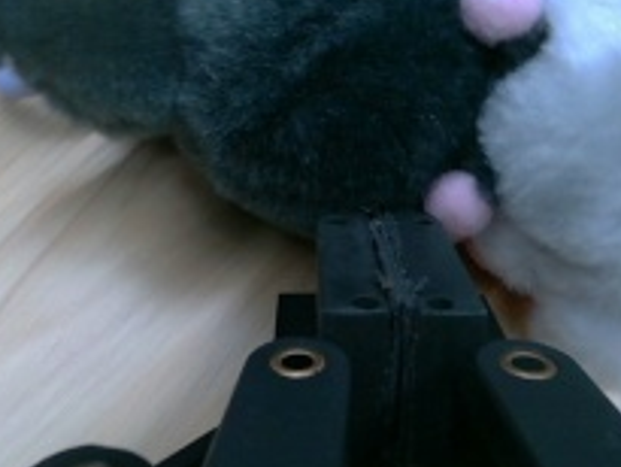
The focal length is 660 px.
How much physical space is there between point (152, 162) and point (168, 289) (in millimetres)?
28

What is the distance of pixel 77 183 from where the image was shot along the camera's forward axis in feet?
0.42

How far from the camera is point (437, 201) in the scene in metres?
0.10

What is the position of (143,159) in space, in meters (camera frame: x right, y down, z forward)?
(-0.033, -0.015, 0.131)

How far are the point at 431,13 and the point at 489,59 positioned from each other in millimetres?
12

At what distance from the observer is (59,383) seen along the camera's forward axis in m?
0.11

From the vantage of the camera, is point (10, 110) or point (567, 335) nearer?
point (567, 335)

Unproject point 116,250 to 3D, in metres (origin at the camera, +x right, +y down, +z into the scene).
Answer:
(-0.036, 0.003, 0.121)

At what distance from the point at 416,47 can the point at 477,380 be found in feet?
0.18

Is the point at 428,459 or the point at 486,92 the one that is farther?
the point at 486,92

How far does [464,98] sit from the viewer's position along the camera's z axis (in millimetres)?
104

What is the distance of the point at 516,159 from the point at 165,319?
0.07 meters

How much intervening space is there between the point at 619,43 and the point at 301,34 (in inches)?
1.83

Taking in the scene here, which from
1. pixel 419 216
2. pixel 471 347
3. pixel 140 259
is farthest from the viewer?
pixel 140 259

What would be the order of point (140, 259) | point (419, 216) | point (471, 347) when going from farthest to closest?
1. point (140, 259)
2. point (419, 216)
3. point (471, 347)

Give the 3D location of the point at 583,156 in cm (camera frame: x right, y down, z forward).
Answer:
(4.0, -1.1, 9.6)

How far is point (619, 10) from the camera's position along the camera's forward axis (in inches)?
3.71

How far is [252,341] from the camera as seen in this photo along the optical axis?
115mm

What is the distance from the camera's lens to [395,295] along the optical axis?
0.243 feet

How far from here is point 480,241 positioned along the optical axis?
10.1 cm

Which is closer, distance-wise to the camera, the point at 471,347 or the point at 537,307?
the point at 471,347

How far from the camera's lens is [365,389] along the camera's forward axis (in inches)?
2.88
